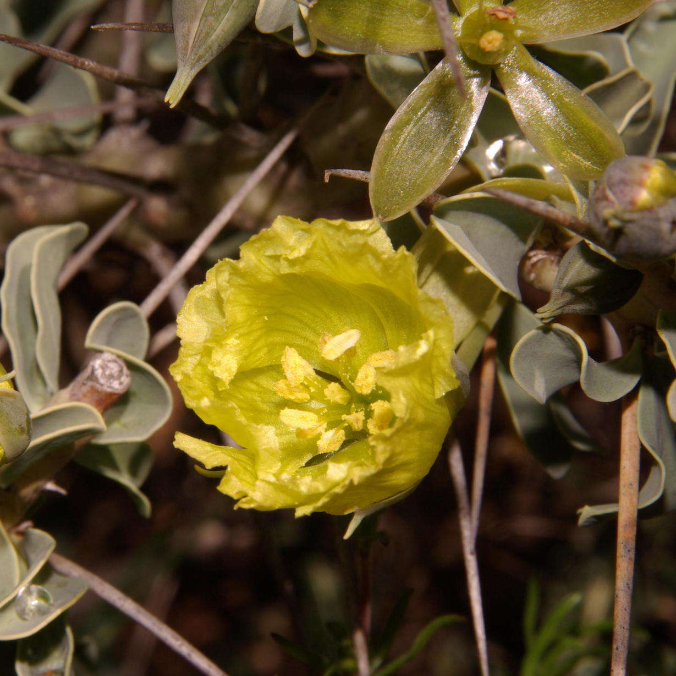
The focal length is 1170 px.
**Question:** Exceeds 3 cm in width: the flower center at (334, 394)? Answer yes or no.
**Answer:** No

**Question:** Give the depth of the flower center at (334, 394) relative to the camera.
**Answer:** ~13.0 cm

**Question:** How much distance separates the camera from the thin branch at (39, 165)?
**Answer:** ~14.2 cm

